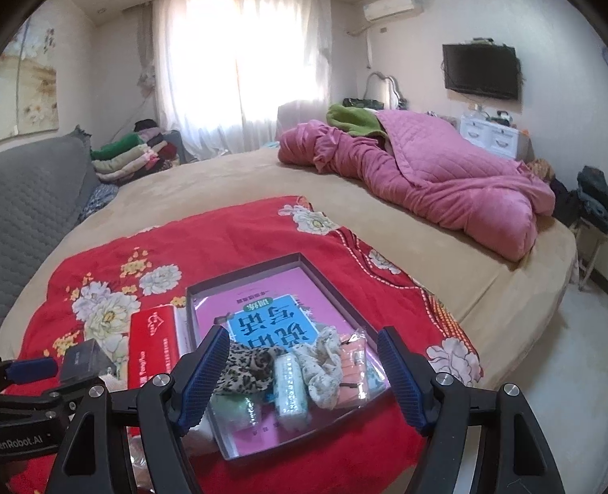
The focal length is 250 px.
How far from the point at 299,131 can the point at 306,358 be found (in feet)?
3.606

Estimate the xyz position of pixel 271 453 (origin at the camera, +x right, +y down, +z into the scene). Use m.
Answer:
(-0.035, 0.218, 0.194)

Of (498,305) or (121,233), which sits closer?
(498,305)

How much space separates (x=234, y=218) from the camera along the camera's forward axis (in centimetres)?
66.6

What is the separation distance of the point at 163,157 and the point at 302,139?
1587 mm

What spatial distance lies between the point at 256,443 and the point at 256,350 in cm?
11.0

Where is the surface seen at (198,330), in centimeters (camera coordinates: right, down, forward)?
(-16.4, 12.7, 34.3)

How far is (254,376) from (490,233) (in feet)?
1.857

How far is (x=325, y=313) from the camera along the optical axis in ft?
1.219

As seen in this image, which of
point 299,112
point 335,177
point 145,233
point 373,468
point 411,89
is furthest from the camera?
point 299,112

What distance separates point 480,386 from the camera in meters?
0.249

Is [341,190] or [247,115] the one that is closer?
[341,190]

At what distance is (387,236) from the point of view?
57.6 centimetres

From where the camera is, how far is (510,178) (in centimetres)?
52.9

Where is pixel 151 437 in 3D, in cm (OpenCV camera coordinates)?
(-4.3, 5.2, 4.4)

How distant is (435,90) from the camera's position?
76.24 inches

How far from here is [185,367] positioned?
79 mm

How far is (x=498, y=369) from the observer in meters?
0.267

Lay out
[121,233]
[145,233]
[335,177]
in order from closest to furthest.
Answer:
[145,233] → [121,233] → [335,177]

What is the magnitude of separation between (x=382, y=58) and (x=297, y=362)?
3495 millimetres

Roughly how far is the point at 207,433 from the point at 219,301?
246mm

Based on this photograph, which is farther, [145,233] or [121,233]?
[121,233]

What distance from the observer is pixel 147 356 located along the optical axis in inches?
8.38
